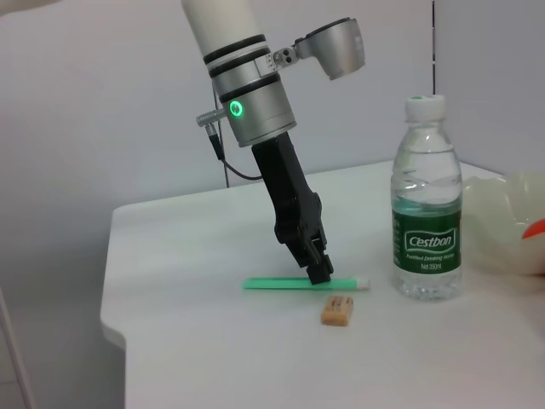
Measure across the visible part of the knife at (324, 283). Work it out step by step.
Real span ≈ 12.7 cm
Endpoints: (243, 283), (370, 283)
Span in pixels = 370 − 243 = 127 px
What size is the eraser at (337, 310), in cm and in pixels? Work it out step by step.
Real span ≈ 2.5 cm
Endpoints: (323, 309), (351, 312)
Span in pixels = √((351 − 323)² + (312 − 309)²) = 28 px
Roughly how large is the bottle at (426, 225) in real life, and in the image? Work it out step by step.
Real span ≈ 17.8 cm
Endpoints: (426, 96), (426, 300)
Span in pixels = 300 − 96 = 204 px
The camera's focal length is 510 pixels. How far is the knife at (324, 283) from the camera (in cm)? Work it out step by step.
Depth = focal length × real span ÷ span in pixels = 510 × 12.7 ÷ 127 = 51.0 cm
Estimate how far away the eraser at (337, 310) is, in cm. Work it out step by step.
Depth = focal length × real span ÷ span in pixels = 510 × 2.5 ÷ 28 = 45.5 cm
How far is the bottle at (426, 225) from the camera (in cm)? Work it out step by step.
Depth = focal length × real span ÷ span in pixels = 510 × 17.8 ÷ 204 = 44.5 cm
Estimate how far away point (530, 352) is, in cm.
38.3
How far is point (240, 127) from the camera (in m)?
0.422
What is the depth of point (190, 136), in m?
0.869
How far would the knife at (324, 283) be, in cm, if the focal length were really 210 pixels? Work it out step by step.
Depth = focal length × real span ÷ span in pixels = 210 × 12.7 ÷ 127 = 21.0 cm
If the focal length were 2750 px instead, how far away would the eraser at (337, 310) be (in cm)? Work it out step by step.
Depth = focal length × real span ÷ span in pixels = 2750 × 2.5 ÷ 28 = 245.5 cm
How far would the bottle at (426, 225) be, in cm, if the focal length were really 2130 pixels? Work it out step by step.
Depth = focal length × real span ÷ span in pixels = 2130 × 17.8 ÷ 204 = 185.9 cm
